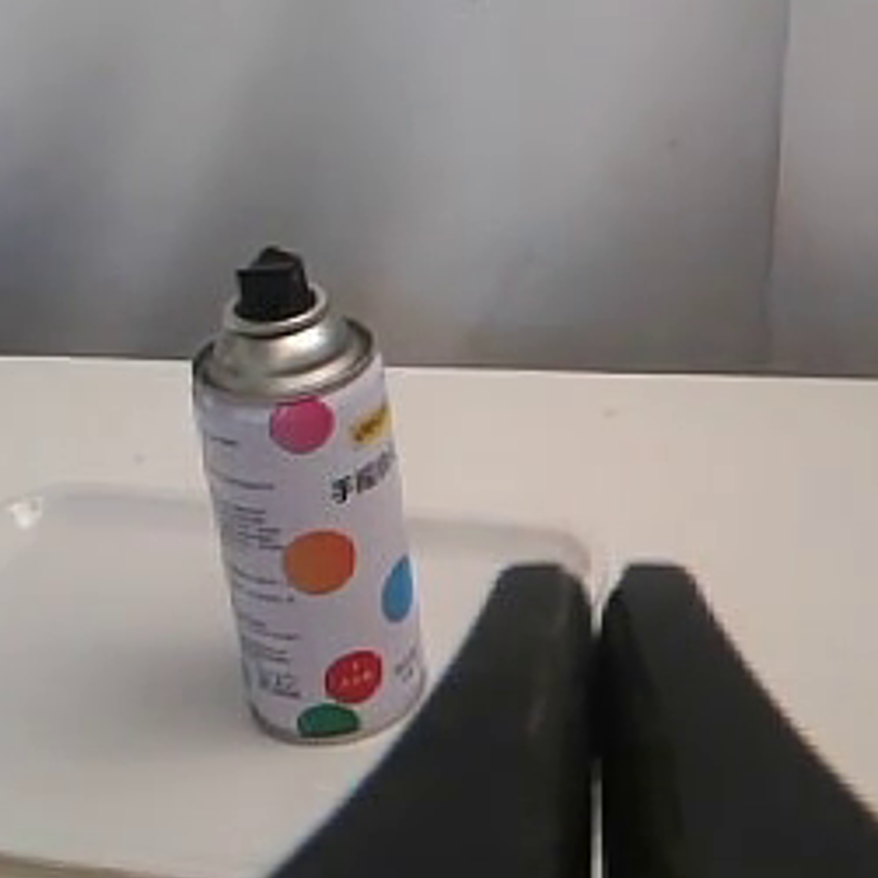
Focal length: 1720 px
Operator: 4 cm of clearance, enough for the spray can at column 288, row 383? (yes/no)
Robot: No
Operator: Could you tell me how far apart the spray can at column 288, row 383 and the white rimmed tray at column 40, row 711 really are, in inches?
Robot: Approximately 6.7 in
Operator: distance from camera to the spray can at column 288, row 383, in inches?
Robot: Approximately 20.3 in
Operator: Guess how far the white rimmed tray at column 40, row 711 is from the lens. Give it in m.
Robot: Approximately 0.594 m
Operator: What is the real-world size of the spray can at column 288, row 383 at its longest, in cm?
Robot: Approximately 16.4 cm
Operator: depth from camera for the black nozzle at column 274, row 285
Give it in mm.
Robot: Approximately 523 mm
